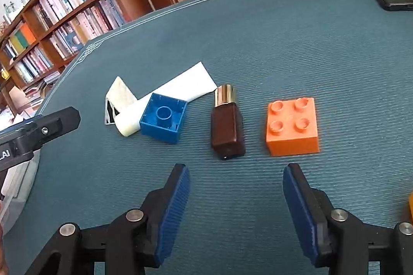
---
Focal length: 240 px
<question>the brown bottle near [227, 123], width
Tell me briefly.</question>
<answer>I'd put it at 2.2 centimeters.</answer>
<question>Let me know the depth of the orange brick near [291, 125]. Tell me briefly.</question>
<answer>The orange brick near [291, 125] sits about 14.3 centimeters away.</answer>
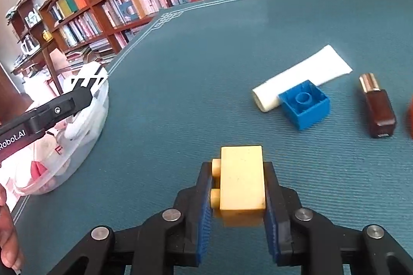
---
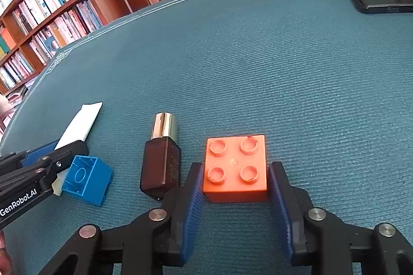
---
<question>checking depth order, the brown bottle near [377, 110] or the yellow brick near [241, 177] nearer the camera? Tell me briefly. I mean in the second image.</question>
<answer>That's the yellow brick.</answer>
